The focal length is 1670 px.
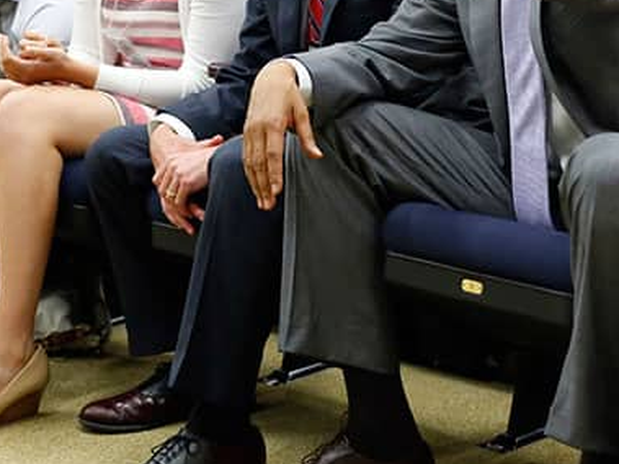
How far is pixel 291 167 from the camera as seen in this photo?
2.35 m

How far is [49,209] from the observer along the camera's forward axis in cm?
295

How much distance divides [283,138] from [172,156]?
401 mm

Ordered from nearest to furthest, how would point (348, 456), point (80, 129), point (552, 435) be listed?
point (552, 435) < point (348, 456) < point (80, 129)

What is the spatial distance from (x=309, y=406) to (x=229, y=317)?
0.51 metres

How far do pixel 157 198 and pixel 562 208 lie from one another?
35.2 inches

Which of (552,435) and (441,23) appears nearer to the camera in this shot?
(552,435)

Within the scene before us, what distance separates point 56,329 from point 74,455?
46 cm

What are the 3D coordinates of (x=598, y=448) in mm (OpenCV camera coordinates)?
(347, 261, 1998)

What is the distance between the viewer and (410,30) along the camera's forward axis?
2481 millimetres

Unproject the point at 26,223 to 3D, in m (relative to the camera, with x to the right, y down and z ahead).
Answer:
(-0.48, -0.02, 2.93)

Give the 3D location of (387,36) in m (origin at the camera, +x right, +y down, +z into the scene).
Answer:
(0.12, -0.29, 2.48)

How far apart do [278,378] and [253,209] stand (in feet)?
2.15

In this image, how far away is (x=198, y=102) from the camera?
2.84 meters

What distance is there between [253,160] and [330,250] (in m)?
0.17

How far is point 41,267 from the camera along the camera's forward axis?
9.72ft

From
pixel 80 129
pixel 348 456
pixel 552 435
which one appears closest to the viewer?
pixel 552 435

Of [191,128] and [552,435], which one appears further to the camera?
[191,128]

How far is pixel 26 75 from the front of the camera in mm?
3015

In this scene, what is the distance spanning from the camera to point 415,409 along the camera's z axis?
2898 mm

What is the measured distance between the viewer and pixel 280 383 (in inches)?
121

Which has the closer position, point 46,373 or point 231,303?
point 231,303

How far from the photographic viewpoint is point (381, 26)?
2499 millimetres
